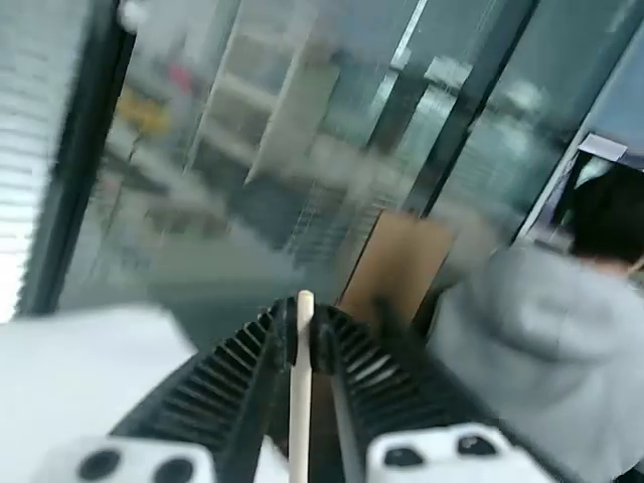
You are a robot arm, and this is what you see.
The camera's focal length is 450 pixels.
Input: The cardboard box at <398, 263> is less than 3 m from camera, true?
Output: yes
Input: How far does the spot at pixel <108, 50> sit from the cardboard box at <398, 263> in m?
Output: 0.824 m
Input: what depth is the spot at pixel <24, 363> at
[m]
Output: 0.534 m
